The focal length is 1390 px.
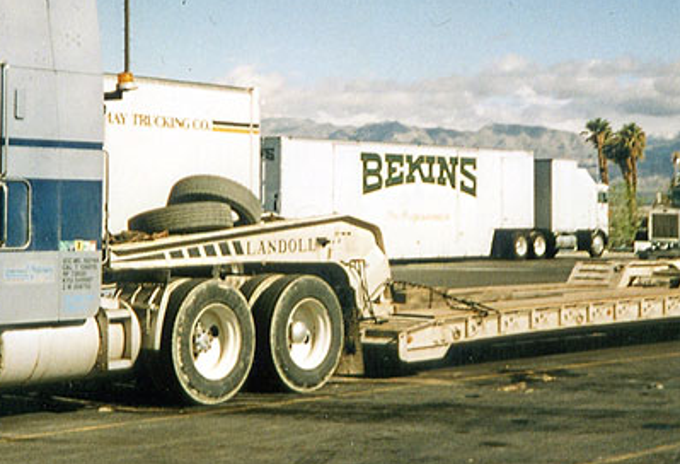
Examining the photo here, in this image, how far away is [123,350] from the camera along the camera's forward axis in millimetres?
11847

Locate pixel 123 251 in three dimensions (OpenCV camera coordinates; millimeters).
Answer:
(-1879, 172, 11966)

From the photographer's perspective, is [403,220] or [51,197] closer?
[51,197]

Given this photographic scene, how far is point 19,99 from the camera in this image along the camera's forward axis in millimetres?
10728

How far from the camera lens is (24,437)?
1073 centimetres

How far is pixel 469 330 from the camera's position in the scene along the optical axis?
48.2 ft

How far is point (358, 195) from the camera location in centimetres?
4350

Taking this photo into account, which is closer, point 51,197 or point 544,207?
point 51,197

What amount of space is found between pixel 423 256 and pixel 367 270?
32.6 m

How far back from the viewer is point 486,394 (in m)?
13.3

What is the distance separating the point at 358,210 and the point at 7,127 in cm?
3283

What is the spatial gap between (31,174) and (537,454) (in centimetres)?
441

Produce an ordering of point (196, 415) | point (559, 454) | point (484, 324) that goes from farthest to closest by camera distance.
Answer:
point (484, 324)
point (196, 415)
point (559, 454)

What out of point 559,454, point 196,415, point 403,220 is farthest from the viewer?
point 403,220

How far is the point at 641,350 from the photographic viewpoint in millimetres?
18177

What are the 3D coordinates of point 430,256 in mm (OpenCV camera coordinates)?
(3024, 823, 47010)

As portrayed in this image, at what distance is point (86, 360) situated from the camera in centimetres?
1145

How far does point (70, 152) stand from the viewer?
11.1 meters

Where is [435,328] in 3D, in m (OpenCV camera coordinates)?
(0.96, 0.97, 14.18)

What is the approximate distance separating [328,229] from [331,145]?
28.9m

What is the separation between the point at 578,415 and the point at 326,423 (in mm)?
2157

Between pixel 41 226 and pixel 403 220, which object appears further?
pixel 403 220

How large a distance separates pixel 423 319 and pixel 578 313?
109 inches
